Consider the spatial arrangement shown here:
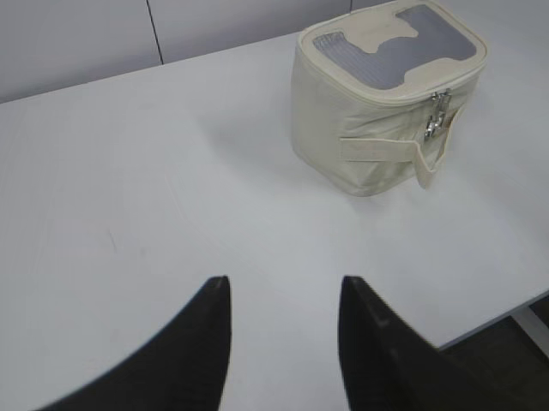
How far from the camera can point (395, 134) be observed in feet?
1.414

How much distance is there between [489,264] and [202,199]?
32.0 centimetres

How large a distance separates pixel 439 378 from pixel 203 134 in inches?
21.22

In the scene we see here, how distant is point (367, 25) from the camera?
0.474 metres

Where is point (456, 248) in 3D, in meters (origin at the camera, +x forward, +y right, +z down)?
(0.446, 0.191, 0.060)

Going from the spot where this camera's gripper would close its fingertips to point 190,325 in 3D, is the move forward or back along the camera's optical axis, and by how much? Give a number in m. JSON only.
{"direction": "back", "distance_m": 0.031}

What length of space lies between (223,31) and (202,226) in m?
0.414

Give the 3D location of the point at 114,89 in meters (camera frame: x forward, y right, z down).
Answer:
(0.661, -0.249, -0.159)

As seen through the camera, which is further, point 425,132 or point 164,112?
point 164,112

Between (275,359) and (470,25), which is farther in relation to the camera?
(470,25)

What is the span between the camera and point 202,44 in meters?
0.743

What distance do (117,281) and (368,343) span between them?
401 millimetres

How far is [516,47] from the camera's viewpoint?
0.665 m

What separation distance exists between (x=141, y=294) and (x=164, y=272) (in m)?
0.030

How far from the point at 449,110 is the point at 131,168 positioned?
0.386 m

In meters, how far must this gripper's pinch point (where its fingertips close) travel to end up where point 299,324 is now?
0.295

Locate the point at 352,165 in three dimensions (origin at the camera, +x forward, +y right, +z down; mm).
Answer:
(472, 88, -29)

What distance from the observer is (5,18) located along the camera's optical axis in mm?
578

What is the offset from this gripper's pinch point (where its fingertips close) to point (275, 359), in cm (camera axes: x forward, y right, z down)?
(26.2, -0.2, 11.6)

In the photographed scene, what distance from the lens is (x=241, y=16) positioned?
0.738 metres

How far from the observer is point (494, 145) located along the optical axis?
534mm

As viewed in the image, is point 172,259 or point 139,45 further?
point 139,45

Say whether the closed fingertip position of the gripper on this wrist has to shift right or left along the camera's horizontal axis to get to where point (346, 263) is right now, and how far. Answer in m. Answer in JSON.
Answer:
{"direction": "right", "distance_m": 0.072}

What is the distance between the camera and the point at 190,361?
7.7 centimetres

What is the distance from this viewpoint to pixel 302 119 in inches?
19.49
